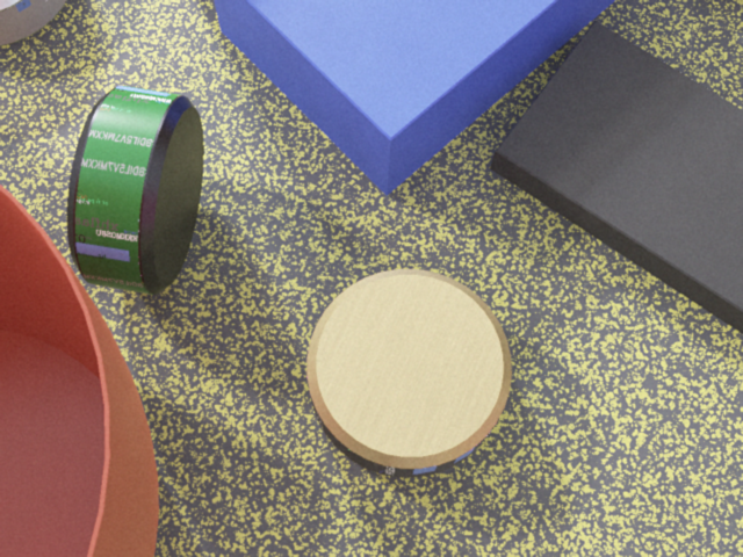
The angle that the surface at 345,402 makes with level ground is 0 deg.
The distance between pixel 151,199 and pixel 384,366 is 5 inches.
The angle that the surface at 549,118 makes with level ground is 0 deg.
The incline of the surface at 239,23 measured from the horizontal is 90 deg.
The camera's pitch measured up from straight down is 19 deg.
